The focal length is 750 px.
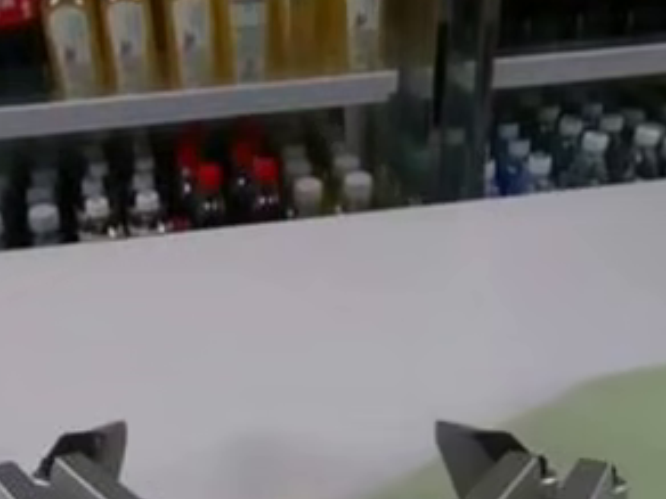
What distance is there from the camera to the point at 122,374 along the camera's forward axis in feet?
1.075

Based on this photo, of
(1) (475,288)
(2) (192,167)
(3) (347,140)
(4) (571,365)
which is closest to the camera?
(4) (571,365)

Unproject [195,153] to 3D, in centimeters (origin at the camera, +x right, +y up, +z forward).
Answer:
(-19.4, 13.3, 103.4)

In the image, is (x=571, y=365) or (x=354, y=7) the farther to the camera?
(x=354, y=7)

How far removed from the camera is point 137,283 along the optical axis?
15.48 inches

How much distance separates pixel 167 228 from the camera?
994 millimetres

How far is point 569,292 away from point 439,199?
0.581 m

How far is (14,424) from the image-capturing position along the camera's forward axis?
298 mm

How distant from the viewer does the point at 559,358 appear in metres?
0.348

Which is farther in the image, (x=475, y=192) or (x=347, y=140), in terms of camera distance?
(x=347, y=140)

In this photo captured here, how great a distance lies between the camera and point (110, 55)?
899 millimetres

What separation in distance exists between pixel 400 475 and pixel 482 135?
2.242 ft

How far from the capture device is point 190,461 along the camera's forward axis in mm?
285

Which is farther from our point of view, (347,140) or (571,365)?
(347,140)

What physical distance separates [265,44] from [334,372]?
26.73 inches

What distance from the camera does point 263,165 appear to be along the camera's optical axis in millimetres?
1003

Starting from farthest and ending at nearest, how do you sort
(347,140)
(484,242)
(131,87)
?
(347,140)
(131,87)
(484,242)

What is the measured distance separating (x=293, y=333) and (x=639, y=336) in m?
0.159

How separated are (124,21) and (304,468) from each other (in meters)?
0.729

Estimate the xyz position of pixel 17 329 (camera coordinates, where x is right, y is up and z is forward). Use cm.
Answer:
(-15.6, -3.9, 35.4)

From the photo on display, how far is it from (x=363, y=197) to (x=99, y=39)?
0.404 meters

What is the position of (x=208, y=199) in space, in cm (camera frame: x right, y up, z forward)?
(-16.8, 6.7, 99.7)

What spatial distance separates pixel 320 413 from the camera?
0.311m
